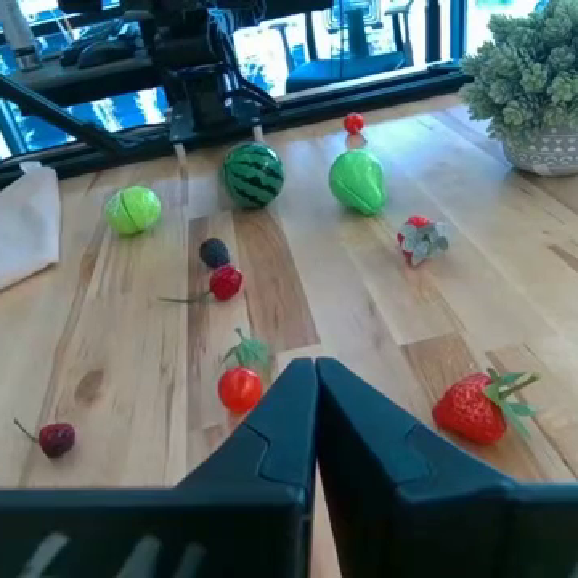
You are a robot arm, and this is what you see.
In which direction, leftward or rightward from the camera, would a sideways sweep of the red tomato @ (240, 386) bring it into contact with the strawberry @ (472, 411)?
rightward

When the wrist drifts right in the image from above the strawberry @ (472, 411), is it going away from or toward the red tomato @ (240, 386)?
away from

